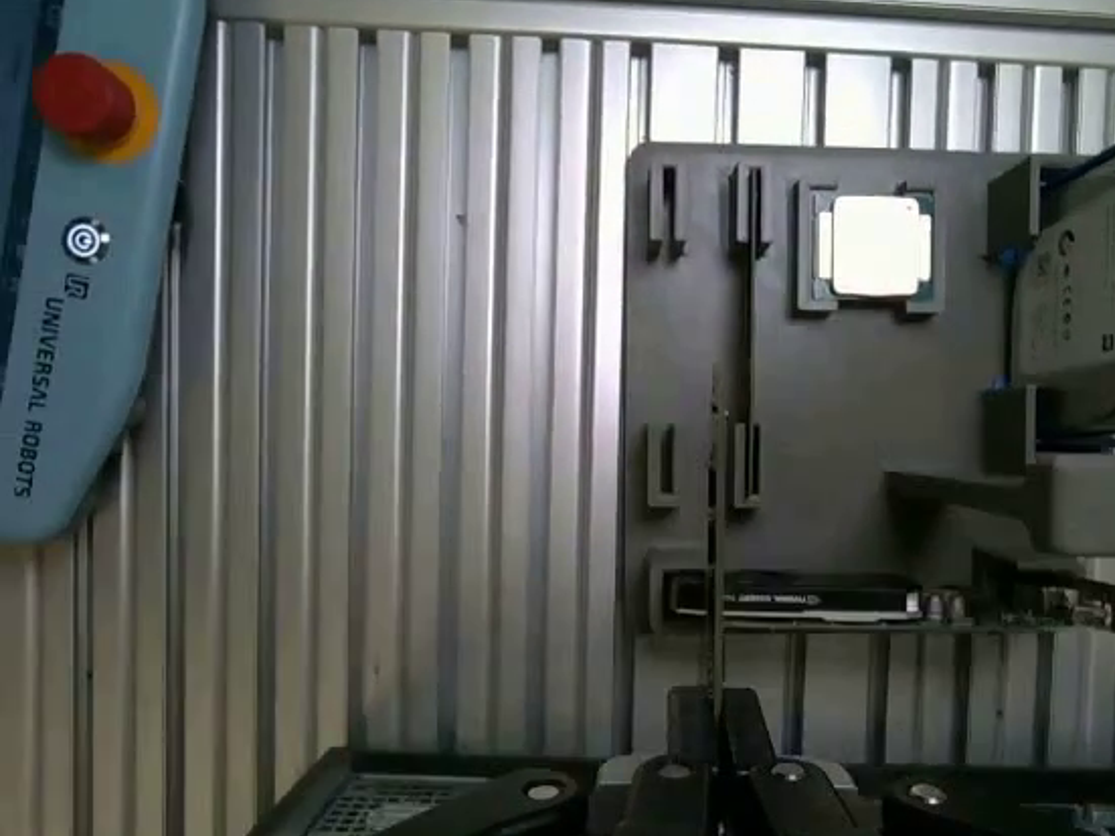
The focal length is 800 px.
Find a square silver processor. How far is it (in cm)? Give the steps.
Location: (875, 237)
Edge pixels: (816, 247), (931, 247)
Span in pixels = 931 - 816 = 115 px
Physical span ≈ 5.1 cm
Distance from the camera = focal length · physical span / span in pixels = 800 · 5.1 / 115 = 35.5 cm
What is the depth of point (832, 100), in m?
0.359
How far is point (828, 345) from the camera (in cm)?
35.4
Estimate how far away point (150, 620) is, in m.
0.347
